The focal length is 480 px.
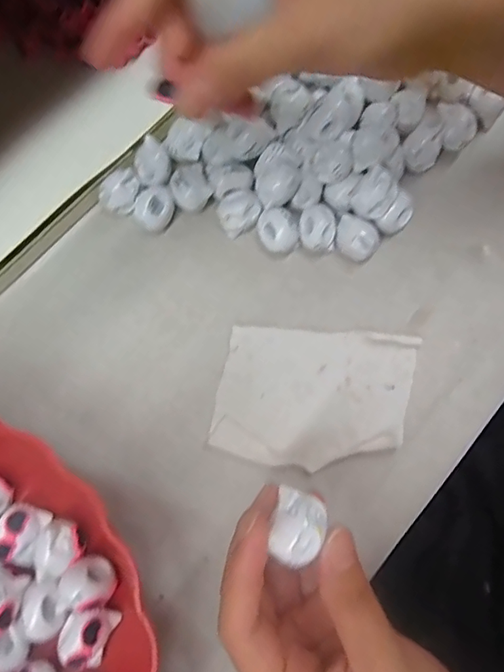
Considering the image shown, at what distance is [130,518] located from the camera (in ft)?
0.819

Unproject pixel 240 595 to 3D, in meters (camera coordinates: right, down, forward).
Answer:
(-0.004, 0.090, 0.167)

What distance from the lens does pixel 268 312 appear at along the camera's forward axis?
271 mm

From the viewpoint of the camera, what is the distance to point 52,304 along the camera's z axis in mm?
278

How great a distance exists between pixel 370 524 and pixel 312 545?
79 mm

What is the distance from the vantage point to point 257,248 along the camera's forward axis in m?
0.279

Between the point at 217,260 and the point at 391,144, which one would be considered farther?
the point at 217,260

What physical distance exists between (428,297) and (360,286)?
0.039 m

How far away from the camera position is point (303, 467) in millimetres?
250

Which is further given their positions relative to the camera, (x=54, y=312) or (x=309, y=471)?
(x=54, y=312)

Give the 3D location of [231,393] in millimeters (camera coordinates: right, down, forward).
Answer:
(-11, 31, 263)

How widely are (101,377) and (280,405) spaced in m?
0.100

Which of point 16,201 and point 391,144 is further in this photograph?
point 16,201

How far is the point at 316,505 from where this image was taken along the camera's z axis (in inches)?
7.24

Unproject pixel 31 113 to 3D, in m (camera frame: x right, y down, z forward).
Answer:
(-0.131, -0.133, 0.292)

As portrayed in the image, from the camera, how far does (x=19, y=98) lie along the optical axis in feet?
0.960

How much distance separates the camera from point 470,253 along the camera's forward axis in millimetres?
274

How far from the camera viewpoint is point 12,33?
29.0 centimetres

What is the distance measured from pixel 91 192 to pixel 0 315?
8.7 cm

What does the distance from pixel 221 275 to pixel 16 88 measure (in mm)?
168

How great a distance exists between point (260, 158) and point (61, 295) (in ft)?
0.451
